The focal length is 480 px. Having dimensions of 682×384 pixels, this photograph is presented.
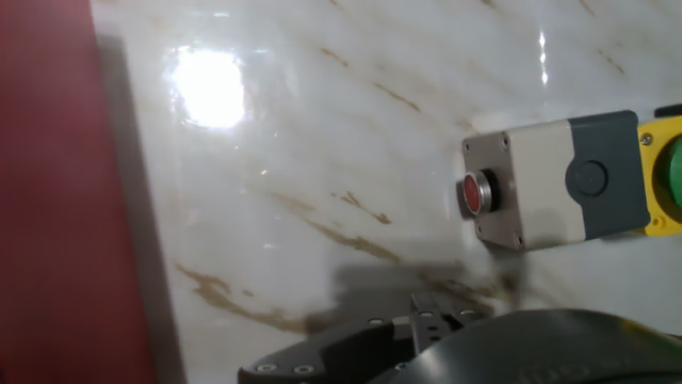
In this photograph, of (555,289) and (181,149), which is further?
(555,289)

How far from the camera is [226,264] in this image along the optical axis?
334 millimetres

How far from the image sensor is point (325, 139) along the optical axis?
34.0cm

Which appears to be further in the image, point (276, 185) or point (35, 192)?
point (276, 185)

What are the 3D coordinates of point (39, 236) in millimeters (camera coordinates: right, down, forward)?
(-138, 19, 217)

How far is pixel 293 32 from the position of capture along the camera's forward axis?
1.092 ft

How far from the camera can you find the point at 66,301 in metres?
0.231

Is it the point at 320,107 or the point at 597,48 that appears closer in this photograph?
the point at 320,107

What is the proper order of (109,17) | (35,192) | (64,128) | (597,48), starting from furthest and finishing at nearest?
(597,48)
(109,17)
(64,128)
(35,192)

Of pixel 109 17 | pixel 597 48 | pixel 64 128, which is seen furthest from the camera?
pixel 597 48

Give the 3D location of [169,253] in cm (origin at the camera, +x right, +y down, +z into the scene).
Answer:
(-12.1, 4.0, 32.8)

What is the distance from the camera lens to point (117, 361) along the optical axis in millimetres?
279

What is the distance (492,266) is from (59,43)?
0.316 m

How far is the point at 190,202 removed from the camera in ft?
1.078

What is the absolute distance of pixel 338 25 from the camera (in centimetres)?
33.7

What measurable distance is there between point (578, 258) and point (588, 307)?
40 millimetres

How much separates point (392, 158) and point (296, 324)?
0.137 meters

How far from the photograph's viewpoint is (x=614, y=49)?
36.7cm

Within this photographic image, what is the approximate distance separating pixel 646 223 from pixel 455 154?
0.418ft

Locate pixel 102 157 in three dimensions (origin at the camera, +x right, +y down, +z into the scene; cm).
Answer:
(-15.2, -2.3, 30.0)

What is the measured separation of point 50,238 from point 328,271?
0.577ft

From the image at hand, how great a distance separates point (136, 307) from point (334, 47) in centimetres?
21.9

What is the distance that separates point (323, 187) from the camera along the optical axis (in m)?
0.341
